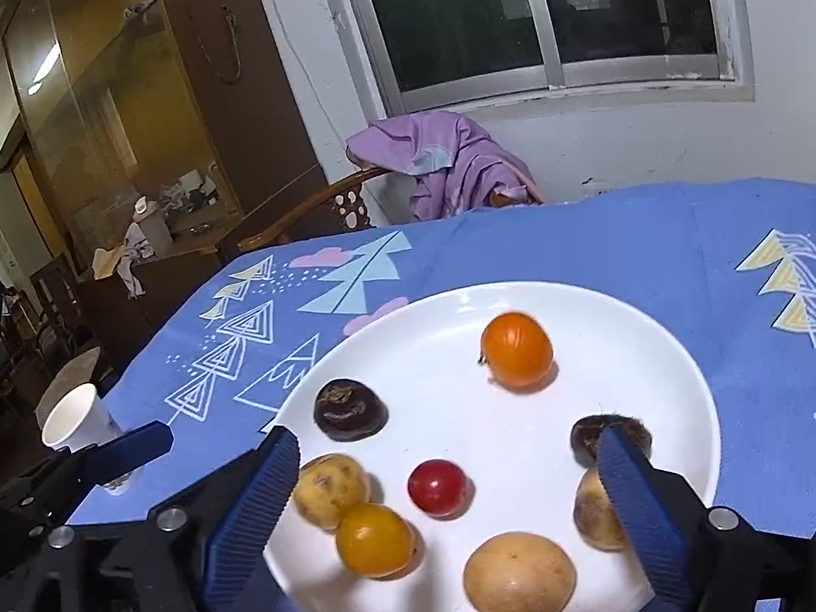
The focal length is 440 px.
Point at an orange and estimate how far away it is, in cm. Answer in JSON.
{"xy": [516, 346], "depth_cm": 24.8}
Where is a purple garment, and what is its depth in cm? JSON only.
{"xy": [453, 159], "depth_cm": 95.1}
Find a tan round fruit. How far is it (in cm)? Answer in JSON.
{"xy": [519, 579], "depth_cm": 14.6}
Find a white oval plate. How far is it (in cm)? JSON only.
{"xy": [618, 363], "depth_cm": 25.6}
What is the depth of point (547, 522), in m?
0.196
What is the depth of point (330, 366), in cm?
29.9
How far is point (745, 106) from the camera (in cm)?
90.9
